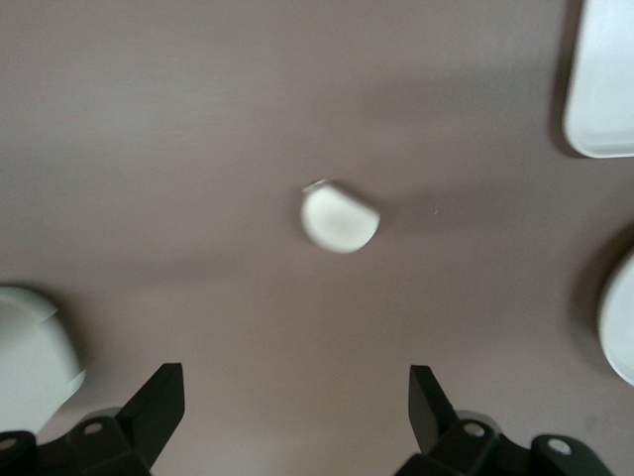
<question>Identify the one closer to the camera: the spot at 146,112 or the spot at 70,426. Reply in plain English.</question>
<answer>I'd say the spot at 146,112.</answer>
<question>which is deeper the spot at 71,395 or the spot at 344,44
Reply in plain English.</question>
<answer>The spot at 71,395 is further.</answer>
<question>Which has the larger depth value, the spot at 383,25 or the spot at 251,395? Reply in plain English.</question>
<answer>The spot at 251,395 sits farther back.</answer>
